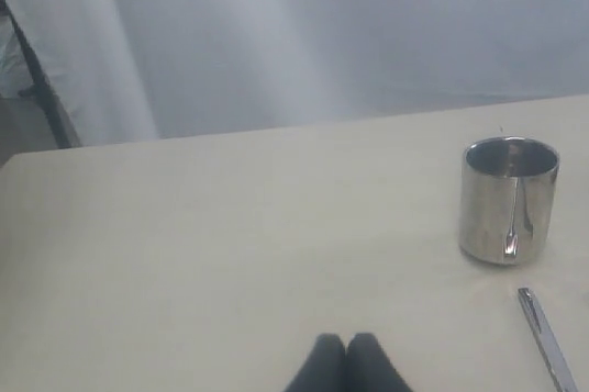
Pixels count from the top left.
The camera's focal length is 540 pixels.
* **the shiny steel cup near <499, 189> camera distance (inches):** 14.9
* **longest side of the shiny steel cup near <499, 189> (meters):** 0.101
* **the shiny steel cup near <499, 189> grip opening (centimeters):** 6.3
